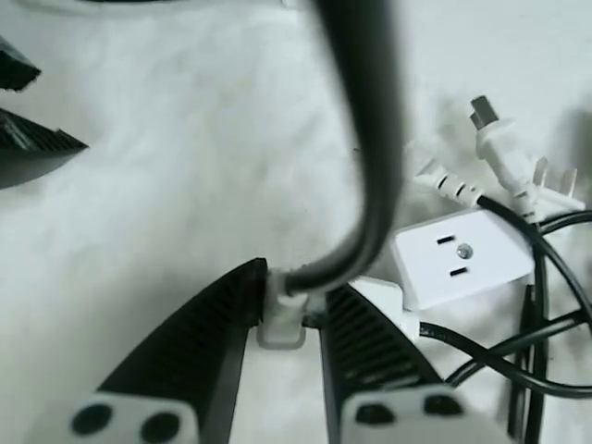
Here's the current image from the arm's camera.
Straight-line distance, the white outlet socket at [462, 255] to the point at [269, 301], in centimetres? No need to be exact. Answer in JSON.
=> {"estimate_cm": 8}
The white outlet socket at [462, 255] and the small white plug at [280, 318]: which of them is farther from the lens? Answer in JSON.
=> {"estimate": "white outlet socket"}
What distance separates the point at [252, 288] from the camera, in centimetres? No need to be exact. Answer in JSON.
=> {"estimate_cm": 12}
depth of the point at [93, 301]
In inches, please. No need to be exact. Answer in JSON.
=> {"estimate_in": 6}
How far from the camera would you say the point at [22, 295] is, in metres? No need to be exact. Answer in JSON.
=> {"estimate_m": 0.16}
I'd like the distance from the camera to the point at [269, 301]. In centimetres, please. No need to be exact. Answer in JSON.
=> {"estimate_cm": 12}
